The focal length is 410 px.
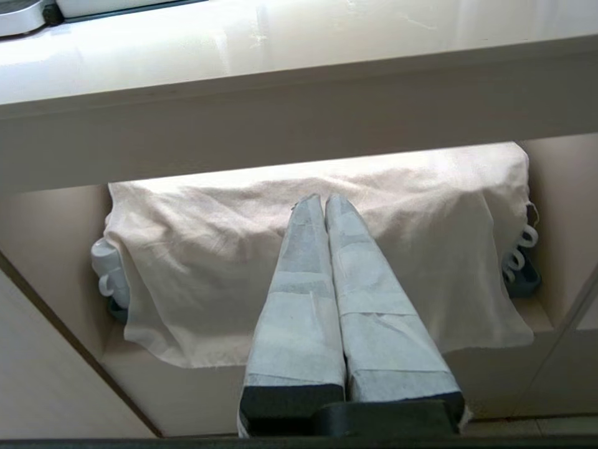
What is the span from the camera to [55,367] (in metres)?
0.698

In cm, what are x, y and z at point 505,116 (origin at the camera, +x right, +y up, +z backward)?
(20.1, 10.5, -40.0)

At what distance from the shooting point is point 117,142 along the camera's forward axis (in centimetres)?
40.7

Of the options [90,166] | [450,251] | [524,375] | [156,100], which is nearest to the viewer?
[156,100]

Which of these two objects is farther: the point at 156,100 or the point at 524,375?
the point at 524,375

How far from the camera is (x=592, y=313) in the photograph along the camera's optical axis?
704mm

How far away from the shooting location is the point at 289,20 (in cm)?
46.5

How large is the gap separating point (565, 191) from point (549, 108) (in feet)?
0.931

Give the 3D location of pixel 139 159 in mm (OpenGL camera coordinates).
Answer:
(-167, 68, -422)

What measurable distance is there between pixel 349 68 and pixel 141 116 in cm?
19.9

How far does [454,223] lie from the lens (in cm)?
64.3

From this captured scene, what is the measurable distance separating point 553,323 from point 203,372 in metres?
0.617

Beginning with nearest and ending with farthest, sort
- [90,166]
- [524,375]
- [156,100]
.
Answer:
[156,100], [90,166], [524,375]

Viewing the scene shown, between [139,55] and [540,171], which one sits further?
[540,171]

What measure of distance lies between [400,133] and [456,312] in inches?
15.45

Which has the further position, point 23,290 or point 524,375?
point 524,375

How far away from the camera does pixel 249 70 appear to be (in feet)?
1.204

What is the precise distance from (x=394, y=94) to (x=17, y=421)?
39.71 inches

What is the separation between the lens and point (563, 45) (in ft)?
1.156

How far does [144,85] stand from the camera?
36.7cm

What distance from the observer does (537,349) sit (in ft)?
2.383

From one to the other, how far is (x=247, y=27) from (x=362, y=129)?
0.610 feet

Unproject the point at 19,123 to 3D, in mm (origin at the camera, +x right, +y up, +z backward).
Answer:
(-272, 99, -388)
